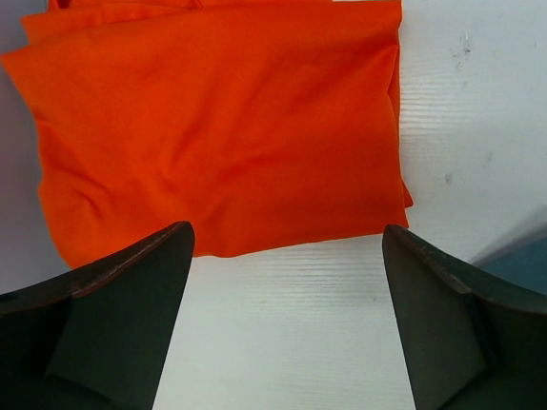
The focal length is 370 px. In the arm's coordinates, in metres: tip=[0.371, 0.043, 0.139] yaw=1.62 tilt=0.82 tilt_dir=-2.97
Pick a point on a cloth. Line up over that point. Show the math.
Cloth: at (221, 98)
Spot straight below the gripper: (311, 204)
Gap right in the image ~ -0.059 m
Gap up in the image ~ 0.068 m
Image right, in the arm's axes = (cos(yaw), sin(yaw)) = (cos(1.62), sin(1.62)) = (-0.049, 0.999)
Image up, in the arm's axes = (-sin(yaw), cos(yaw)) = (-0.999, -0.049)
Move = gap right * image right + gap up * image up = -0.059 * (-0.049, 0.999) + 0.068 * (-0.999, -0.049) = (-0.065, -0.062) m
New position = tip + move = (0.371, 0.043) + (-0.065, -0.062) = (0.306, -0.019) m
Distance to move = sqrt((-0.065)**2 + (-0.062)**2) = 0.090 m
Lined up already (within 0.02 m)? 0.090 >= 0.02, so no
